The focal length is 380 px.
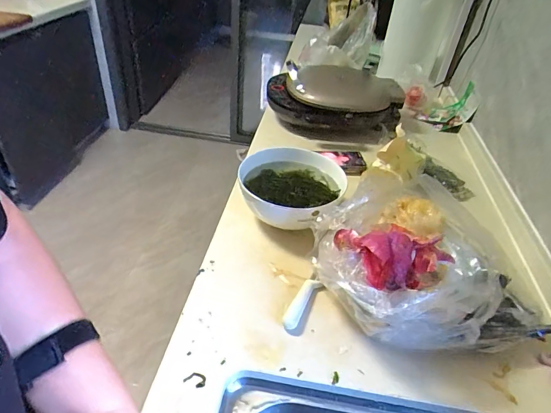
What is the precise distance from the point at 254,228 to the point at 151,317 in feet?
3.151

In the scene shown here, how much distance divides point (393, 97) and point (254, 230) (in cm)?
65.0

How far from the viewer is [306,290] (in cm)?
61.4

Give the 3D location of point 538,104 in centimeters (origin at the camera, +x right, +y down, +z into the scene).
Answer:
(66.7, -25.8, 95.7)

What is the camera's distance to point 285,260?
67.7 centimetres

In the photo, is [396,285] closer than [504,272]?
Yes

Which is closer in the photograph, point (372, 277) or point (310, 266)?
point (372, 277)

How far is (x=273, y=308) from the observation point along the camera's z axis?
1.943 feet

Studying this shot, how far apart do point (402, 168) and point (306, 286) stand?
385 mm

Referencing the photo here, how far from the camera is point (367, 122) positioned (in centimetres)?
106.5

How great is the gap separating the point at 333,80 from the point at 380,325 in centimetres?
81.0

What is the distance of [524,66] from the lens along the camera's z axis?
100.7 centimetres

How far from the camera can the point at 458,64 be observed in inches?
50.18

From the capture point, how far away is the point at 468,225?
2.120ft

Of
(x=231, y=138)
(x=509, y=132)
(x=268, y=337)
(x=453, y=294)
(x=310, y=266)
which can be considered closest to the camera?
(x=453, y=294)

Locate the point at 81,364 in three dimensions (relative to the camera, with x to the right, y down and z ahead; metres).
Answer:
(-0.154, 0.125, 0.299)

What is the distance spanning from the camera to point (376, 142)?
1052 mm

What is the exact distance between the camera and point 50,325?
305 mm

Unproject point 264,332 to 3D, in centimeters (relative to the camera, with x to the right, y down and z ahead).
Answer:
(-1.7, 18.7, 56.1)

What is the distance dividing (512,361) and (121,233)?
1.965 meters

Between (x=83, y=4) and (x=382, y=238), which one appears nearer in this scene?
(x=382, y=238)

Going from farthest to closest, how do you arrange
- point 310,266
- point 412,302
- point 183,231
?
point 183,231
point 310,266
point 412,302

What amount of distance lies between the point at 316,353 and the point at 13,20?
1.945 meters
